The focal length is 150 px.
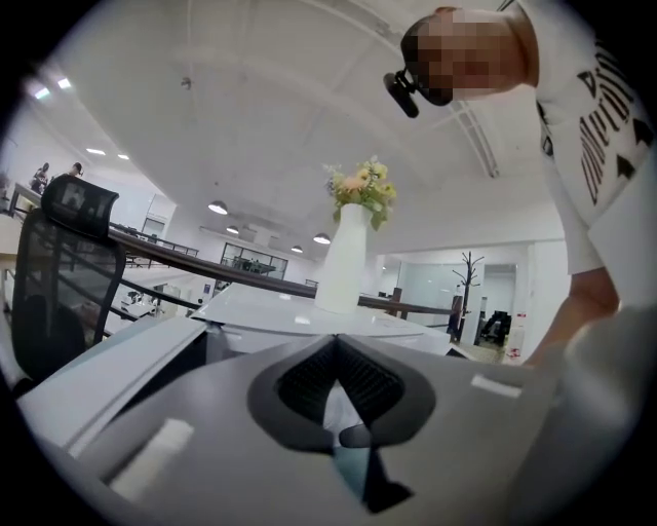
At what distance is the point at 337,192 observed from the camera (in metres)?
0.335

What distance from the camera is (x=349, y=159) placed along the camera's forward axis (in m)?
2.690

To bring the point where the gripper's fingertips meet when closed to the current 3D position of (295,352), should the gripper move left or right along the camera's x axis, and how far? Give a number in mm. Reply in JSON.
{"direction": "left", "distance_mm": 29}

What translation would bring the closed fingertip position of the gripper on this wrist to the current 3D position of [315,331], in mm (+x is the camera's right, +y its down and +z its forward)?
(-26, 26, 55)

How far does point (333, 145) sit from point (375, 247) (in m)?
2.607

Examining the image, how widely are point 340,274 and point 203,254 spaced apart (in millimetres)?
6701

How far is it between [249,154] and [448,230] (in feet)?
14.175

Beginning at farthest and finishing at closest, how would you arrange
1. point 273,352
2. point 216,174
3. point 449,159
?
point 216,174 > point 449,159 > point 273,352

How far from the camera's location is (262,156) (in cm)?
276.8

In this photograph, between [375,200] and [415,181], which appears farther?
[415,181]

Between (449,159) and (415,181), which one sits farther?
(415,181)

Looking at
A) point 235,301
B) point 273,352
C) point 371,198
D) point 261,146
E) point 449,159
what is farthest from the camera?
point 261,146

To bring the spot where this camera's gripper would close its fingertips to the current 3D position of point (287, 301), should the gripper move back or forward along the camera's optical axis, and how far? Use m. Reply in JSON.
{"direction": "forward", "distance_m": 0.188}

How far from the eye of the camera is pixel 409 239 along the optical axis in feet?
10.648

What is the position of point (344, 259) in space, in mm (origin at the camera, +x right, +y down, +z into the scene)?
(25, -3, 310)

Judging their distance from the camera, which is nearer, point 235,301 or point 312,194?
point 235,301

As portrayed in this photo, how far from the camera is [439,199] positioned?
2.745 metres

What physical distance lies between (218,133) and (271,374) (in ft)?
13.055

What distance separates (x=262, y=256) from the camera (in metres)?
5.725

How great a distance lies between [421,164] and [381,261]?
2668mm

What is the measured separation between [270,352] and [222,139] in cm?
400.8

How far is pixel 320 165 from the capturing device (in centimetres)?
292.3

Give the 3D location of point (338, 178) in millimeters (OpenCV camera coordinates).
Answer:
(14, -190, 333)

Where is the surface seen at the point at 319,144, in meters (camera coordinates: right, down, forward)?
(-0.226, -2.133, 2.448)

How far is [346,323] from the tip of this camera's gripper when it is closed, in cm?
12.5

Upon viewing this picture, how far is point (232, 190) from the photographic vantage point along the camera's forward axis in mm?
3867

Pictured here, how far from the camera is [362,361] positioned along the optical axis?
3.06 inches
